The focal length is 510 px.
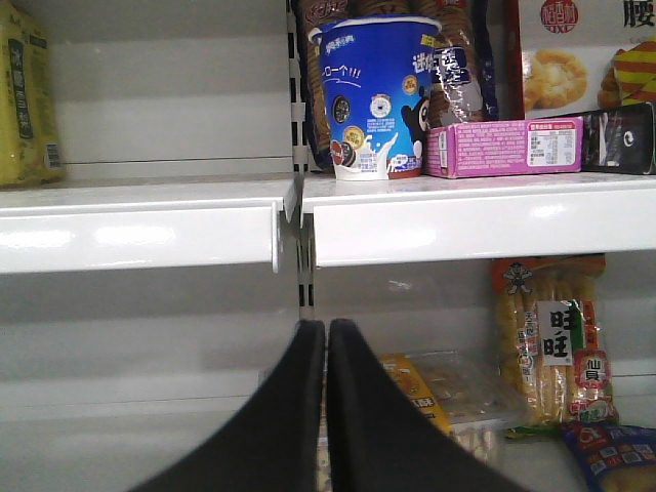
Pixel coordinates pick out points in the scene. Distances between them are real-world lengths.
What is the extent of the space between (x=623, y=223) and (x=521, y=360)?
37.8cm

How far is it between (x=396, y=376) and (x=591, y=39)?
399 mm

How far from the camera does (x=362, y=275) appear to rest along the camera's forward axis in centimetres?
62.5

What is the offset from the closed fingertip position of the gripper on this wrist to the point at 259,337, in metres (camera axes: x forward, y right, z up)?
(0.513, -0.087, -0.103)

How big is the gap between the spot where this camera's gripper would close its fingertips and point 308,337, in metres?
0.018

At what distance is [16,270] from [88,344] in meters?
0.426

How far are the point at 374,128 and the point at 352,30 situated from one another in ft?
0.216

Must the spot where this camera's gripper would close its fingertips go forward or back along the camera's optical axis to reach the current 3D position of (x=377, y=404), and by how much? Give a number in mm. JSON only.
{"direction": "back", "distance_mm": 39}

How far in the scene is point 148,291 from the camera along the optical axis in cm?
62.3

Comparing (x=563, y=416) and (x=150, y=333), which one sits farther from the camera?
(x=150, y=333)

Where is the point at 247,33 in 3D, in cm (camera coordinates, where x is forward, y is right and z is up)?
(57.3, -9.2, 22.2)

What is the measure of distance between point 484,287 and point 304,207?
0.445m

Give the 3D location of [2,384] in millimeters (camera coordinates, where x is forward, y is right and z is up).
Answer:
(639, -408, -192)

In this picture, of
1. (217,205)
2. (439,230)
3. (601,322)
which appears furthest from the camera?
(601,322)

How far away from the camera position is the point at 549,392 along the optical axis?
1.858ft

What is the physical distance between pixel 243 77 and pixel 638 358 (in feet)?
1.959

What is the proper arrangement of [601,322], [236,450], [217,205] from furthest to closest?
[601,322], [217,205], [236,450]

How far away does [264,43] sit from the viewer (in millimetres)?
576

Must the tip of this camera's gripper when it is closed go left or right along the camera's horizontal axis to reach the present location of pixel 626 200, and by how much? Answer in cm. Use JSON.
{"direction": "right", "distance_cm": 13.8}

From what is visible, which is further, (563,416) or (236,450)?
(563,416)

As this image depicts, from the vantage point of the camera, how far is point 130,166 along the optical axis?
0.584 m

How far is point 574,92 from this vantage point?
52.8 centimetres

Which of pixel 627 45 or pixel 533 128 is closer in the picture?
pixel 533 128

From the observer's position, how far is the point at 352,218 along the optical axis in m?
0.239

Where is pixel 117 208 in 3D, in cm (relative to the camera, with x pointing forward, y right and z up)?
(25.8, -10.7, 1.1)

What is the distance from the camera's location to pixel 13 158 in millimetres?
468

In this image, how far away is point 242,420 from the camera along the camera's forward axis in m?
0.076
